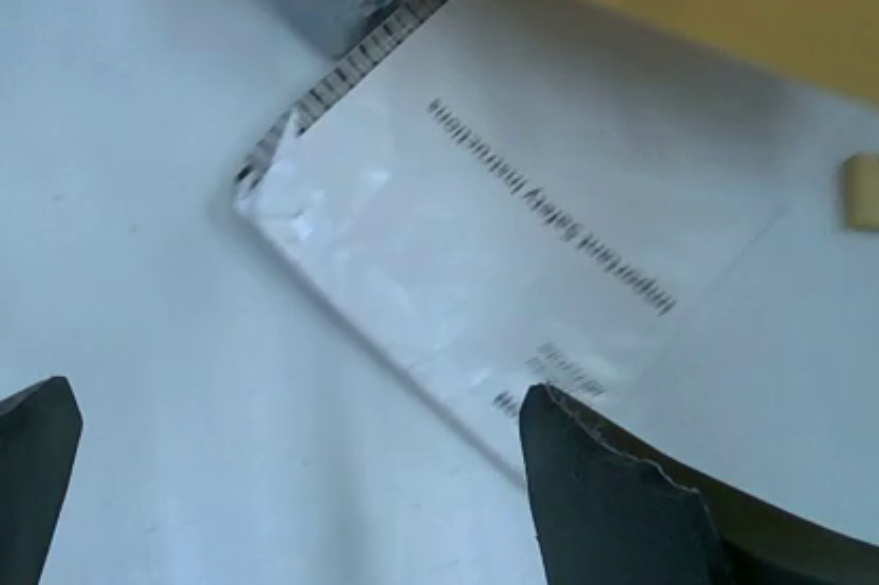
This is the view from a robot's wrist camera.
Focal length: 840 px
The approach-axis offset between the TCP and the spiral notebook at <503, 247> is 163 millimeters.
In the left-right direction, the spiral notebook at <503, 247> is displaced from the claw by 77 millimeters to the right.
